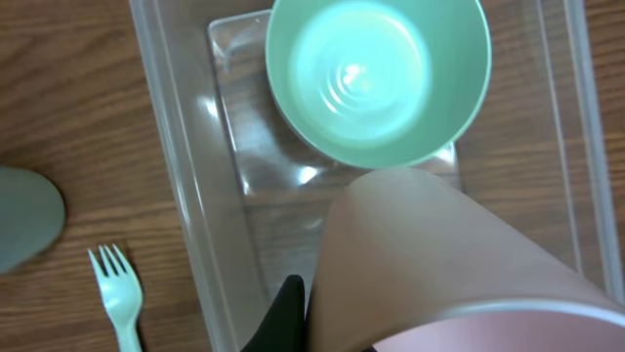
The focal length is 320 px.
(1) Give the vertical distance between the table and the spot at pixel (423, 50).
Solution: 2.7 cm
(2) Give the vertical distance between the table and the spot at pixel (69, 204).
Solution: 0.0 cm
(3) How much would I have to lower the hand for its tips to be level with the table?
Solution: 13.4 cm
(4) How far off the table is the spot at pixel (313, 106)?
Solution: 2.4 cm
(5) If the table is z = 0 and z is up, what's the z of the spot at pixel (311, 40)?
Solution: 2.6 cm
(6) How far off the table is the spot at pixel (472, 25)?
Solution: 6.2 cm
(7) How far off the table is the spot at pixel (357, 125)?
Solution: 2.1 cm
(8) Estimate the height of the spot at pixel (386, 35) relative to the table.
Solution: 2.2 cm
